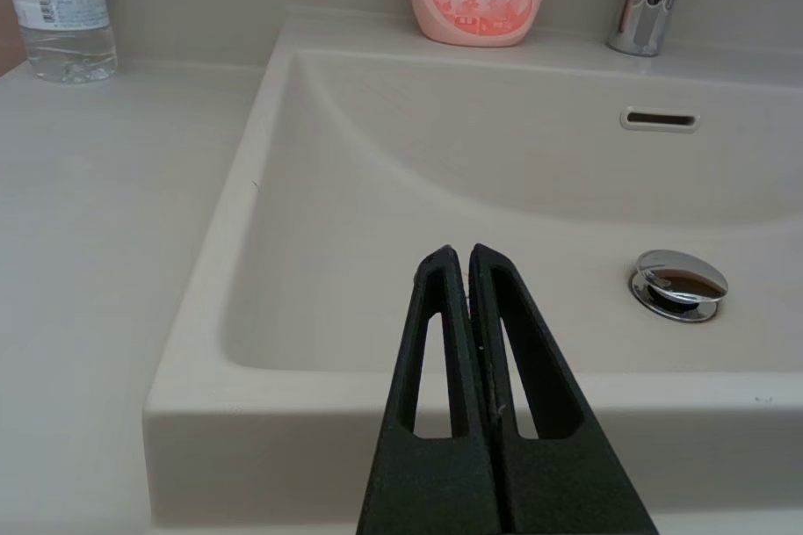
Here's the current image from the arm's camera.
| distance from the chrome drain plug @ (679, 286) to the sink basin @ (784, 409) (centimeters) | 25.4 |
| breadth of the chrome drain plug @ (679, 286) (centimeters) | 6.4 |
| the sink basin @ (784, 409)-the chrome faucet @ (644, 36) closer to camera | sink basin |
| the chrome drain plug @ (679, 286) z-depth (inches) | 15.9 |
